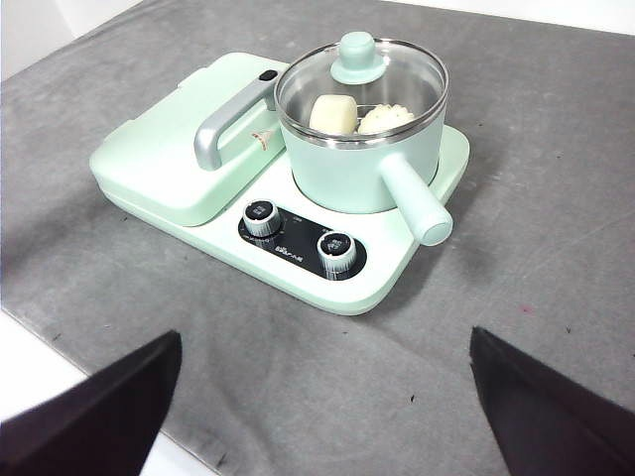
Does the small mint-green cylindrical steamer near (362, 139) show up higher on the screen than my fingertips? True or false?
True.
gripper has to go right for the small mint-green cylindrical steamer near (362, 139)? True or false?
True
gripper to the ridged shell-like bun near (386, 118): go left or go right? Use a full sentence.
Relative to the gripper, the ridged shell-like bun near (386, 118) is on the right.
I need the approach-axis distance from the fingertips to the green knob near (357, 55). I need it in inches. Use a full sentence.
Measured along the approach axis, the fingertips are short of the green knob near (357, 55) by 11.7 in.
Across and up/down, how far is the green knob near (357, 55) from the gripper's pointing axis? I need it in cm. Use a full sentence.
The gripper should go 2.6 cm to the right and 7.8 cm up.
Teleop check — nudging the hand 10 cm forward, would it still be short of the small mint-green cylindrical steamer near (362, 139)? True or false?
True
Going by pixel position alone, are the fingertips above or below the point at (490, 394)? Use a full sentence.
In the picture, the fingertips are above the point at (490, 394).
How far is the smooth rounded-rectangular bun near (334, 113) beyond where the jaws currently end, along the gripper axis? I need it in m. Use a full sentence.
Ignoring sideways offset, the smooth rounded-rectangular bun near (334, 113) is ahead of the fingertips along the gripper's pointing direction by 0.338 m.
